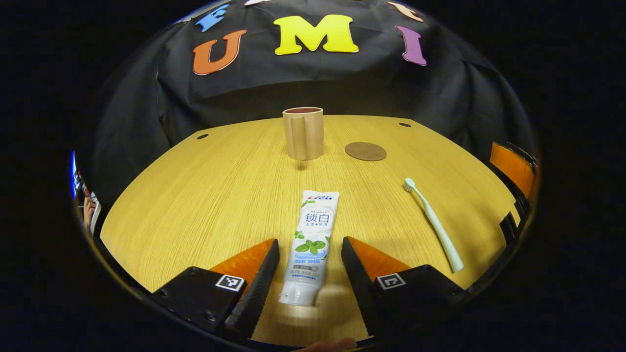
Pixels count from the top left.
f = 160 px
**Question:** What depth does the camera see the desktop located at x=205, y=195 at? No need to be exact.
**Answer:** Approximately 22 centimeters.

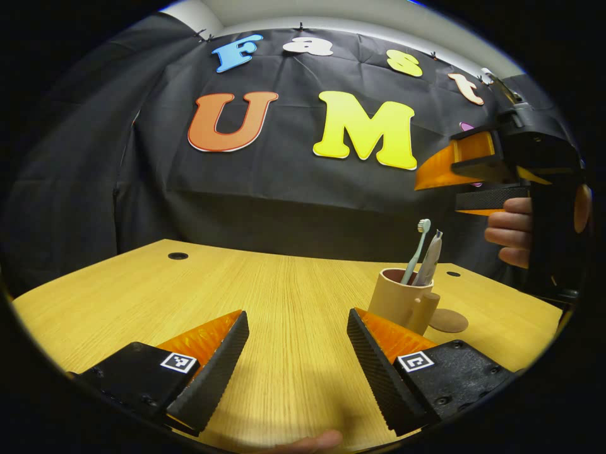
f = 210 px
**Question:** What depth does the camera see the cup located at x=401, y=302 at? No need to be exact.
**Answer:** Approximately 18 centimeters.

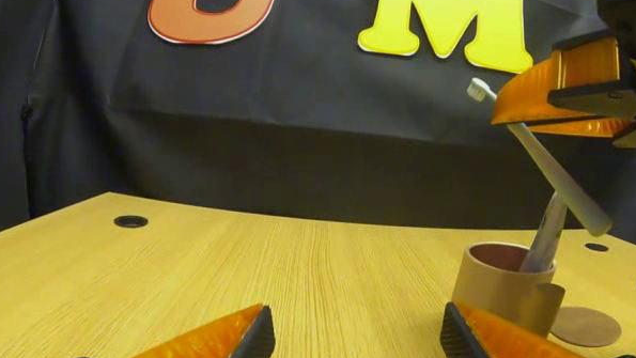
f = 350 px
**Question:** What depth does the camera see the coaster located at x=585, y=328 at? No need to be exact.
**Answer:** Approximately 22 centimeters.

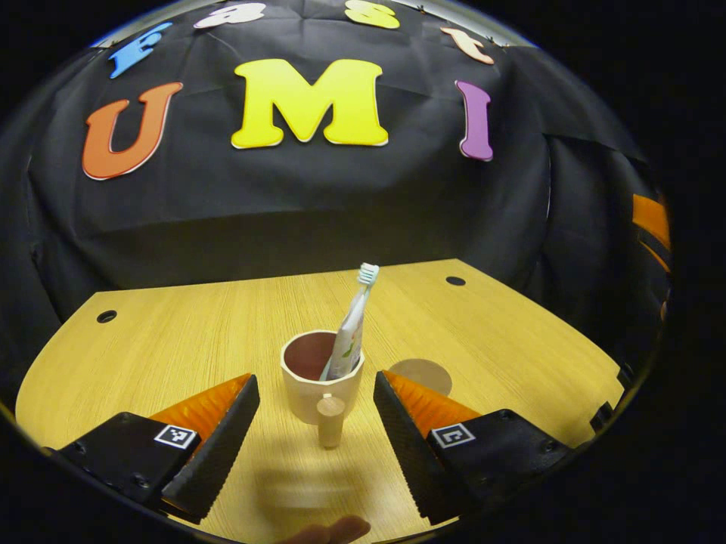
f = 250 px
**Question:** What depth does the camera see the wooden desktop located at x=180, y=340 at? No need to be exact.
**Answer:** Approximately 27 centimeters.

